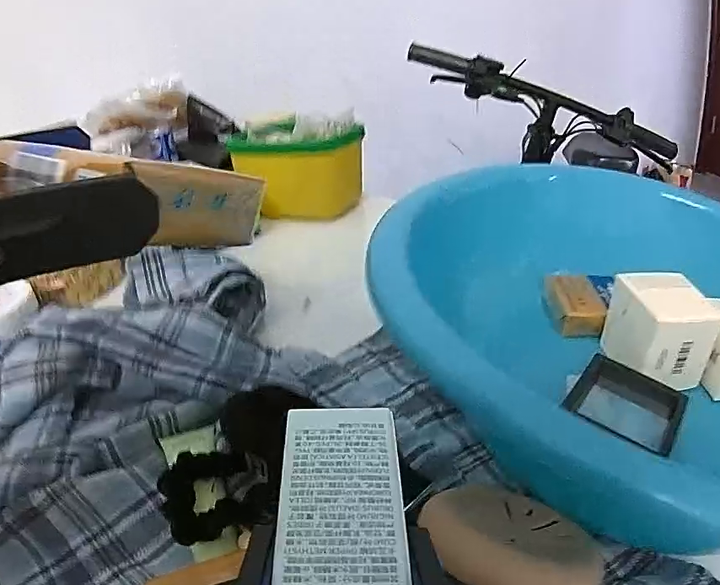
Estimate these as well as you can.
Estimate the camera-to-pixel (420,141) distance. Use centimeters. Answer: 119.2
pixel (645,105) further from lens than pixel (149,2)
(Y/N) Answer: Y.
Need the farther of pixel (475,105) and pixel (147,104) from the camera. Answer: pixel (475,105)
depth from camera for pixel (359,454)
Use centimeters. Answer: 11.9
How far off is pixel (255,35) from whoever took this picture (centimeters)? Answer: 80.3
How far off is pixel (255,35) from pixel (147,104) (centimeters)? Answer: 26.6
